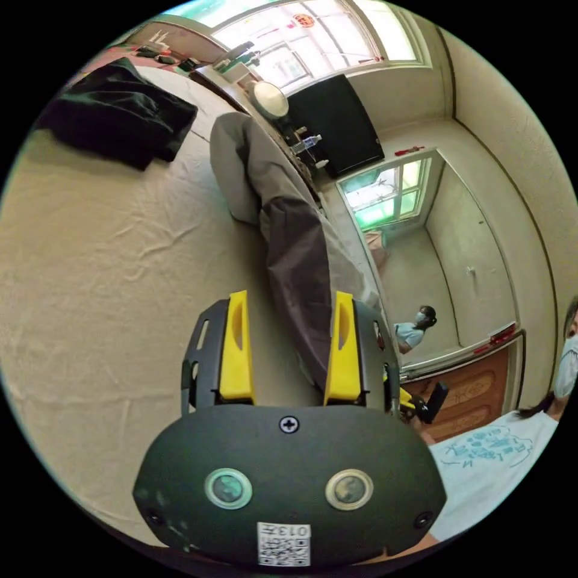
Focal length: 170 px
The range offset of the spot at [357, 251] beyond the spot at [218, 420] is 1121 millimetres.
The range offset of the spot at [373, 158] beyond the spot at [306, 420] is 1025 millimetres.
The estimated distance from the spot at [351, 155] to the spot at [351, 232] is 682 millimetres.
